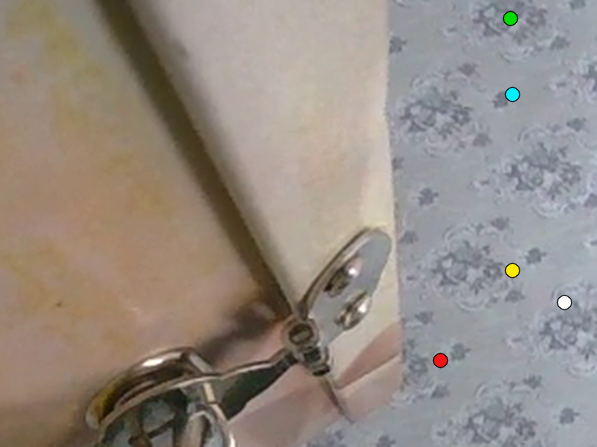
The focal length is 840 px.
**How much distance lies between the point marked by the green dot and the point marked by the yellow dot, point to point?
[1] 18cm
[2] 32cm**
[1] 18cm

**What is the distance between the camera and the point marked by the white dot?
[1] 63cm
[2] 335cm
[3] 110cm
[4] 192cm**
[1] 63cm

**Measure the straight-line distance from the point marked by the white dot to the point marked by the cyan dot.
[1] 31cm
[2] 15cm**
[2] 15cm

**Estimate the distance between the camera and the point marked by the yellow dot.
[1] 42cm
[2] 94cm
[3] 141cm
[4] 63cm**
[4] 63cm

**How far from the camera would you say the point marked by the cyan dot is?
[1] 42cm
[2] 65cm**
[2] 65cm

